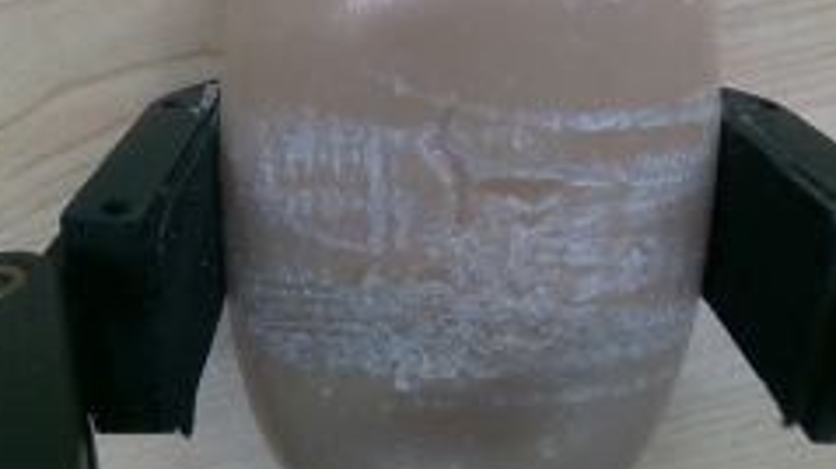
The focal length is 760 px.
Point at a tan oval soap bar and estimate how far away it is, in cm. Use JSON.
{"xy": [470, 57], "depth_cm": 6.6}
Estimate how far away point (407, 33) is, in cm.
6.6
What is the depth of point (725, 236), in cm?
8.1
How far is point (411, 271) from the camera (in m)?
0.071
